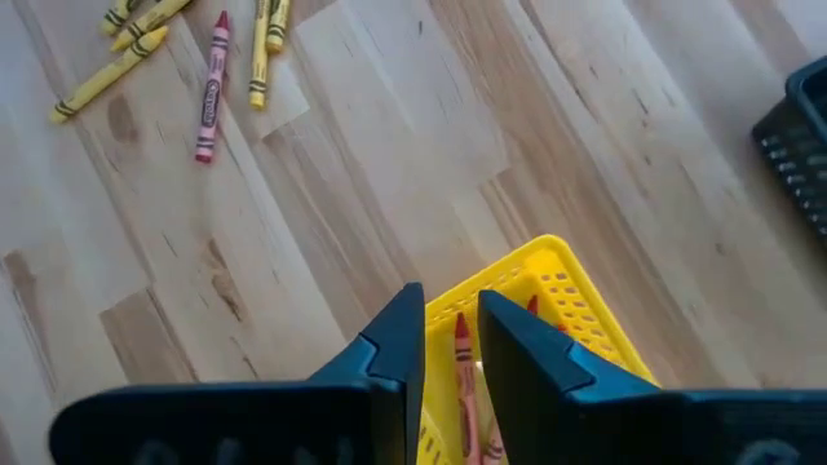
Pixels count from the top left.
Out of reach or not: with a 0.1 meters straight-line reach from the fingertips, is the reddish crayon at (204, 146) out of reach? Write 1 for yes and 0 for no.
1
left or right: which way does the reddish crayon at (204, 146) go to reach the yellow tray at (564, 283)?
right
which direction does the yellow crayon at (150, 40) need to be dragged to reach the yellow tray at (564, 283), right or left?
right
The yellow crayon at (150, 40) stays where it is. Does the reddish crayon at (204, 146) need to move up or down in the image to get there?
up
Is the reddish crayon at (204, 146) down or up from the yellow tray at (564, 283) as it appears in the image?
up
